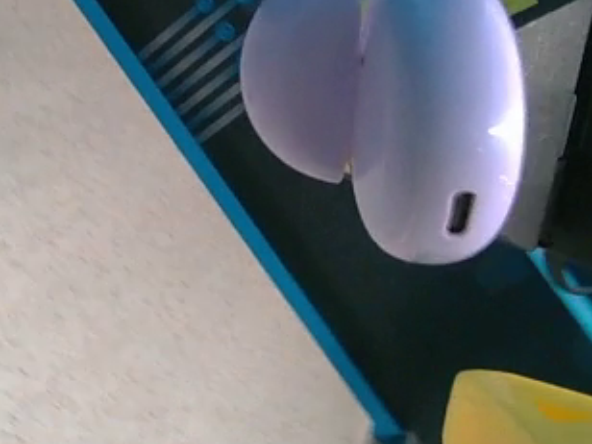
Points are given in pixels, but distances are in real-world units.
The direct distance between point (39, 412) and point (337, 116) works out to thirty-four centimetres.
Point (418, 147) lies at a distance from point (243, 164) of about sixty-eight centimetres.
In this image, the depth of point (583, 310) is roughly seventy-four centimetres.
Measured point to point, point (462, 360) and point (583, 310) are twelve centimetres apart.
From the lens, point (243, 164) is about seventy-nine centimetres away.
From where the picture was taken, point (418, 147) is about eleven centimetres away.
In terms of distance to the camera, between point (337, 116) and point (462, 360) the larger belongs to point (462, 360).
